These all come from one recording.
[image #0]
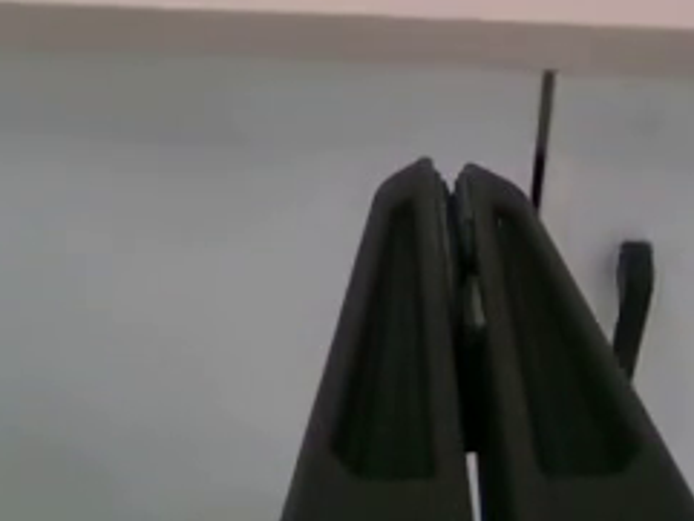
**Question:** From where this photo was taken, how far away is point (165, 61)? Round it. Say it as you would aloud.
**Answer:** thirty-five centimetres

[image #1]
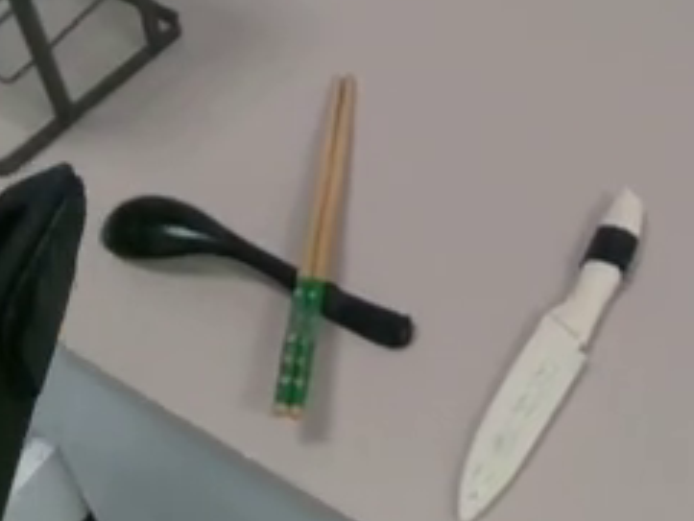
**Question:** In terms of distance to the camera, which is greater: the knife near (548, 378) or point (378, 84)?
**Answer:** point (378, 84)

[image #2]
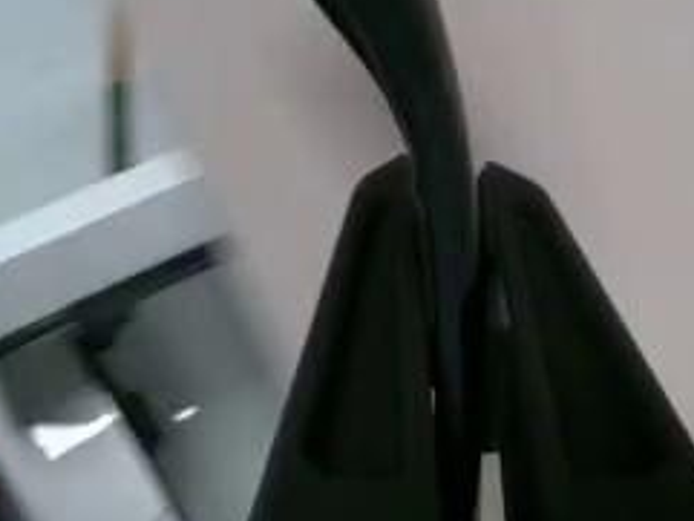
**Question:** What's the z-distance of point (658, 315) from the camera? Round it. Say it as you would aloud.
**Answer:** eighteen centimetres

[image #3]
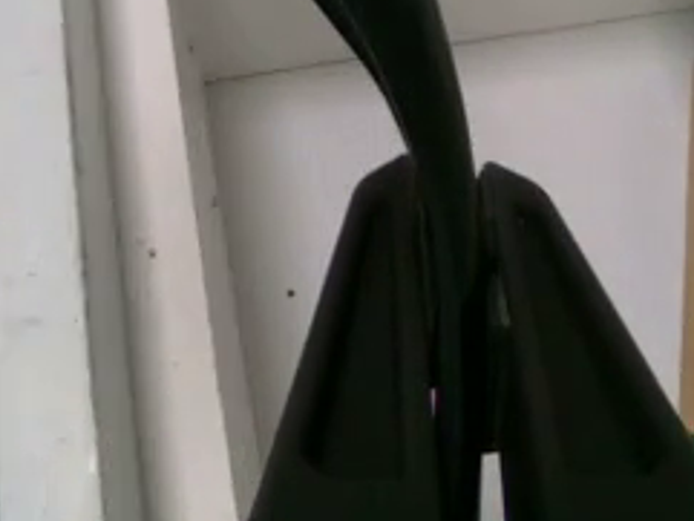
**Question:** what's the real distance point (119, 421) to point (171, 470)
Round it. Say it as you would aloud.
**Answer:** two centimetres

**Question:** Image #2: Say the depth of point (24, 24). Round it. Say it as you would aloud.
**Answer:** sixty-two centimetres

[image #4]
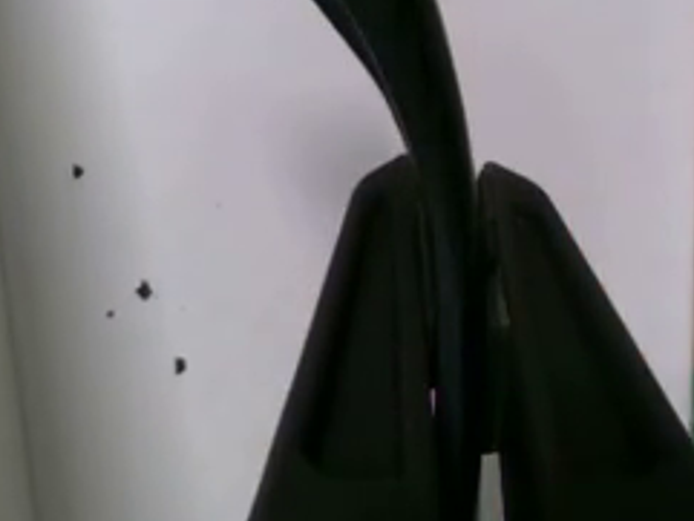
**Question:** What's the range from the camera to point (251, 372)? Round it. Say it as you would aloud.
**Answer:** twenty-one centimetres

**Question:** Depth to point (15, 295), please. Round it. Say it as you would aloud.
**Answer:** twenty-two centimetres

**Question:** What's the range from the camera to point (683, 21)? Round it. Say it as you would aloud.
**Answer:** twenty-two centimetres

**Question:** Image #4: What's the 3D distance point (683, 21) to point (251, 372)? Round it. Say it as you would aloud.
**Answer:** thirteen centimetres

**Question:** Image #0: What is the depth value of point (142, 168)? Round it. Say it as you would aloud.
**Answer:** thirty-nine centimetres

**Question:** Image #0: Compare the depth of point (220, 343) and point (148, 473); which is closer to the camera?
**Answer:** point (220, 343)

